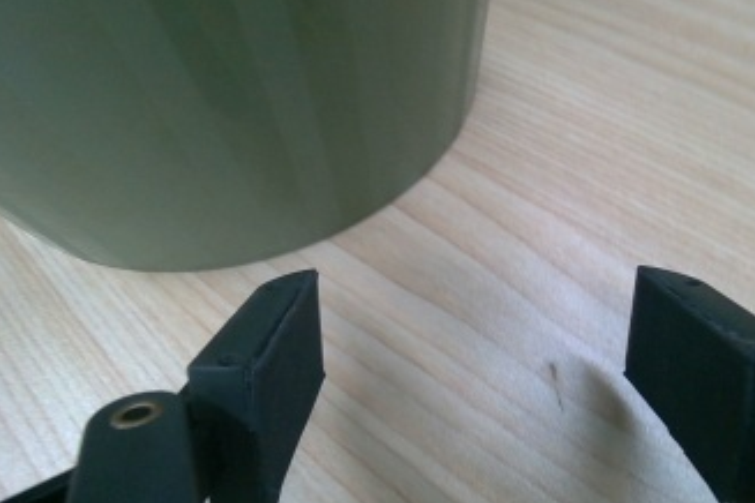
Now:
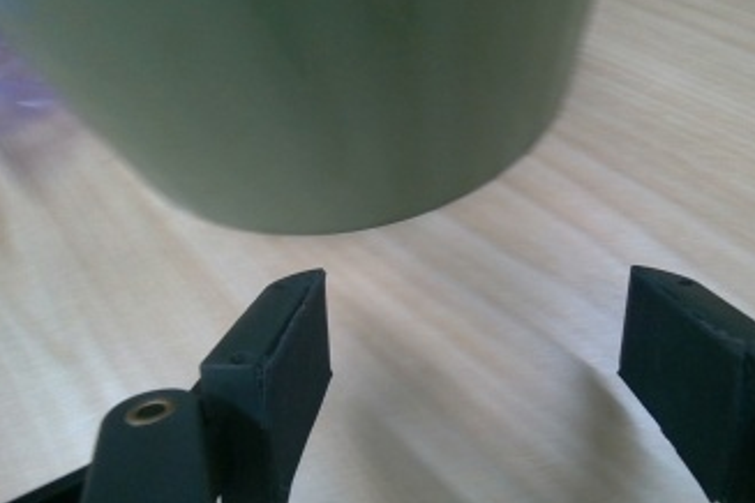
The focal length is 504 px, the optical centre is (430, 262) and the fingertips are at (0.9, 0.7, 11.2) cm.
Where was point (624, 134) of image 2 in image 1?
[523, 153]
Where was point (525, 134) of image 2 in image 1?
[428, 155]
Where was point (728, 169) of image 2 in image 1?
[630, 189]
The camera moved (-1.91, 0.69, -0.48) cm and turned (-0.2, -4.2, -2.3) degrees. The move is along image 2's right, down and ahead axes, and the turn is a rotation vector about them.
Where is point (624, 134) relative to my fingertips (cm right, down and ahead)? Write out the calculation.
Match in image 1: (523, 153)
Lens distortion: small
With the camera's turn undone = (523, 153) rotated by (0.2, 4.2, 2.3) degrees = (566, 154)
Shift in x = 566 - 624 = -58 px
Pixels from centre = 566 - 430 = 136 px
Depth = (focal length * move right - pixels from centre * move ahead) / shift = (504 * (-1.91) - 136 * (-0.48)) / (-58) = (-962.64 - (-65.28)) / (-58) = -897.36 / (-58) = 15.5 cm
Right of the camera = (x - centre x) * depth / focal length = (624 - 430) * 15.5 / 504 = 6.0 cm
Down from the camera = (y - centre y) * depth / focal length = (134 - 262) * 15.5 / 504 = -3.9 cm
Offset = (right, down, depth) - fingertips = (6.0, -3.9, 15.5) - (0.9, 0.7, 11.2) = (5.1, -4.6, 4.3) cm
Between the fingers? no
